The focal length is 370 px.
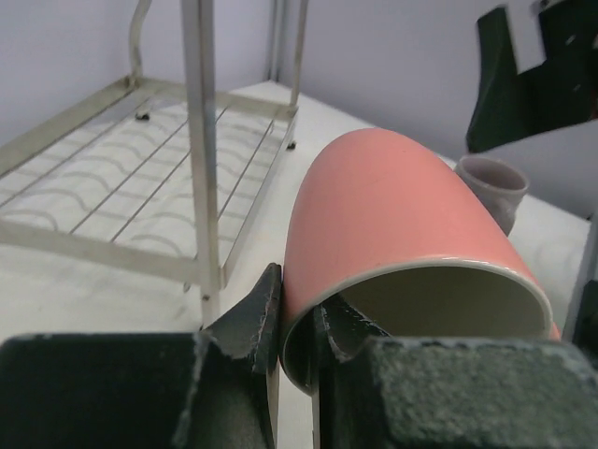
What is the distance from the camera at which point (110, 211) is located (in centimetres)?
38.2

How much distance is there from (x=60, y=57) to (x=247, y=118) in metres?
0.29

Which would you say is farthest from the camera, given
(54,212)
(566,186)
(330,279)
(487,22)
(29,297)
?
(566,186)

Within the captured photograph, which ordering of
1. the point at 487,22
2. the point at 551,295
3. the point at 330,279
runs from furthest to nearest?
the point at 551,295, the point at 487,22, the point at 330,279

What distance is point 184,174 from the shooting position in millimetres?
445

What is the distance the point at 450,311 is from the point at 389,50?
67.9 cm

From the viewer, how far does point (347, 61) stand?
30.03 inches

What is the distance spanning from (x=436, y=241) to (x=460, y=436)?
0.07 meters

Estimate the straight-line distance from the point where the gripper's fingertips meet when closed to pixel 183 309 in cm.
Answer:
23.8

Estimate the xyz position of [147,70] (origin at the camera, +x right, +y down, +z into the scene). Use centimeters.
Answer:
(-27.6, -28.5, 65.9)

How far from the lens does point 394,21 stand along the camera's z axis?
2.201ft

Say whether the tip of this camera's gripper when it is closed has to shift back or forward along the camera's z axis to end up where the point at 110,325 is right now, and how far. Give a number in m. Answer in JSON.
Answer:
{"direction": "forward", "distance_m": 0.178}

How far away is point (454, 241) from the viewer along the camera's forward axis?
92 millimetres

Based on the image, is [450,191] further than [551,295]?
No

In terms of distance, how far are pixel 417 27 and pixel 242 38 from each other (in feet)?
1.18

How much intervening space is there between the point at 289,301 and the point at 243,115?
535mm

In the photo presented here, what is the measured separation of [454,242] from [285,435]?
247mm

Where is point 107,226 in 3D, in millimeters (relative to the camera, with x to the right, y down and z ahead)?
(-193, -1, 367)

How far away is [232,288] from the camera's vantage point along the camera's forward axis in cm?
38.0

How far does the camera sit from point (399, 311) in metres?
0.16

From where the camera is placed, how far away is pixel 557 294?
440 mm

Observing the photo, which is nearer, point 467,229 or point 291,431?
point 467,229

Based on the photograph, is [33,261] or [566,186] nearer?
[33,261]

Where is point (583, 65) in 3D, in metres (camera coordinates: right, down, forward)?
(0.191, -0.109, 0.243)

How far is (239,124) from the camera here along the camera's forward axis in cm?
59.7

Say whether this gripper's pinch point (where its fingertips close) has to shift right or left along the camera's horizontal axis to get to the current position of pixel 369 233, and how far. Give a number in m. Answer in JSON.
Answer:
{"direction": "right", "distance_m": 0.019}

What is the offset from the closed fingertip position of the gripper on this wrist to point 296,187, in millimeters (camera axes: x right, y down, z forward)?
(-4, -77, 389)
